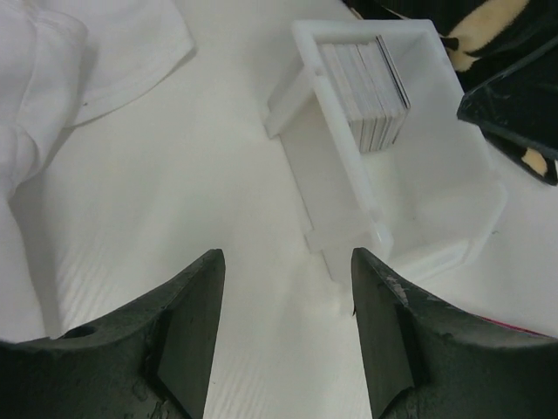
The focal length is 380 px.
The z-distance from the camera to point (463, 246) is 0.267 m.
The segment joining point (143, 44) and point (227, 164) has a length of 0.096 m.
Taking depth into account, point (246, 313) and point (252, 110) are 0.146 m apart.
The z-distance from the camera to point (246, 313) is 0.240 m.
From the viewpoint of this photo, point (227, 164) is 0.263 m away.
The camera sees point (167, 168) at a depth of 0.247 m.
